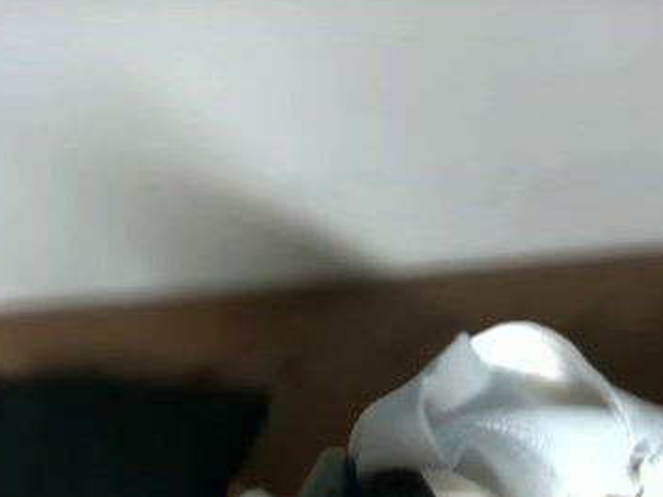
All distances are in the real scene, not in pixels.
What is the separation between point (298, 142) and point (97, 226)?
206 mm

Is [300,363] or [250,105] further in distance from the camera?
[300,363]

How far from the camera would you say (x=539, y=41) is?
471 millimetres

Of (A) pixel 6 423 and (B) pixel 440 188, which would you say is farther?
(B) pixel 440 188

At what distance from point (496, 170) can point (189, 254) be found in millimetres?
318

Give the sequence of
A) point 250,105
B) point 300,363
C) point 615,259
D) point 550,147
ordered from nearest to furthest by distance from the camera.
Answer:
point 250,105, point 550,147, point 300,363, point 615,259

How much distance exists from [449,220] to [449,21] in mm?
243

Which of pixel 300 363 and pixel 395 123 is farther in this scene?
pixel 300 363

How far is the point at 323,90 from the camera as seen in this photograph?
48.0 cm

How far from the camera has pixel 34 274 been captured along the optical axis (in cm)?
61.6

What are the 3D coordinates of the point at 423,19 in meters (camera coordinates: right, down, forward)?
(0.068, -0.167, 0.441)

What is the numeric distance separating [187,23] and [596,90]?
13.57 inches

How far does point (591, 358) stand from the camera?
63.7cm

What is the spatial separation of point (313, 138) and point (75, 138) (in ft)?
0.62

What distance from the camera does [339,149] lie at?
1.756 ft

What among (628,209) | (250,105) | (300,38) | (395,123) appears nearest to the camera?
(300,38)

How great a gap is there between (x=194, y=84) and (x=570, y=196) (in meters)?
0.40

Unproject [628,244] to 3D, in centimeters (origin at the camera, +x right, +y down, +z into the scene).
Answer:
(37.1, -0.5, 73.3)

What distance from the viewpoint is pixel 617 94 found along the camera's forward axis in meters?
0.53

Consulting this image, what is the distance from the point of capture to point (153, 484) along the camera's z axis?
0.44 metres

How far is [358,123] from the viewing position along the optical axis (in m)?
0.51

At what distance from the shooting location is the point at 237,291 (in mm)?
665

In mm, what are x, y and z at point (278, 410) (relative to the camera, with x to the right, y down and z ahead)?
(-51, 157, 584)
